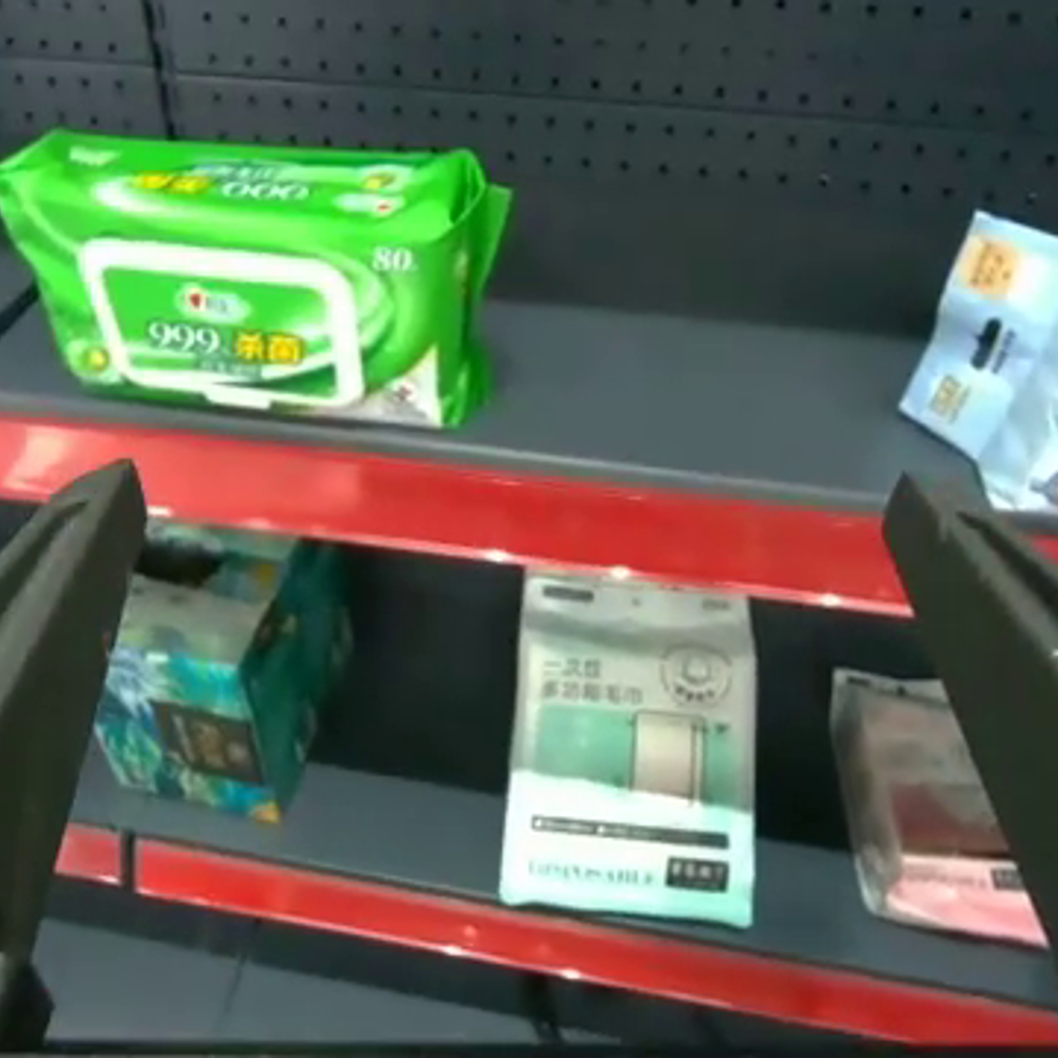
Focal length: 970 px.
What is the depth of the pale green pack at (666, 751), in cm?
68.8
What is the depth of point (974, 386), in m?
0.402
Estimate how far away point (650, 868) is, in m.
0.664
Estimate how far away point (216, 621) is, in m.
0.630
